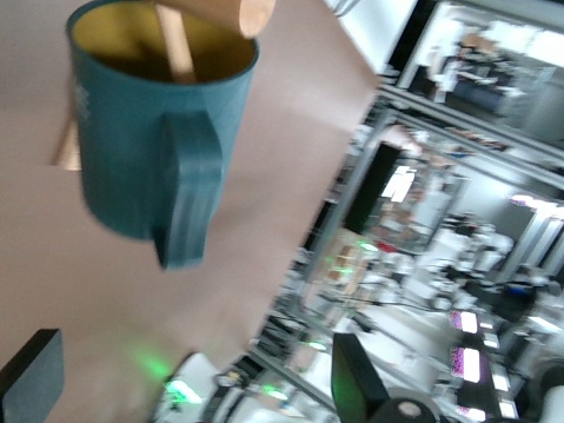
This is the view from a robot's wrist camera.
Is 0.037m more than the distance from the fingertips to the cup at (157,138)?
No
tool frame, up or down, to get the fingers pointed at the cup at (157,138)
Up
